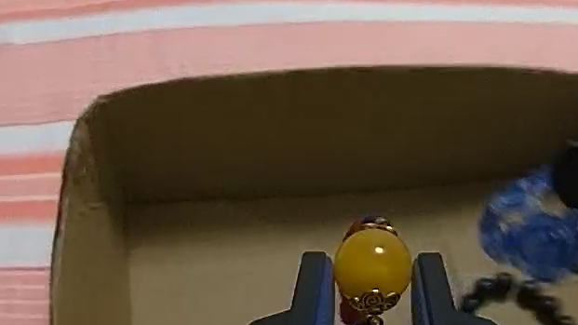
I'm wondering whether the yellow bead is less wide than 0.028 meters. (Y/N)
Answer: Y
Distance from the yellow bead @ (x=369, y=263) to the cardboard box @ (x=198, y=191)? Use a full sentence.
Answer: In the real scene, the cardboard box @ (x=198, y=191) and the yellow bead @ (x=369, y=263) are separated by 0.199 meters, point to point.
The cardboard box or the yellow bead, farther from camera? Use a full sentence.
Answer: In this photo, of the cardboard box and the yellow bead, the more distant one is the cardboard box.
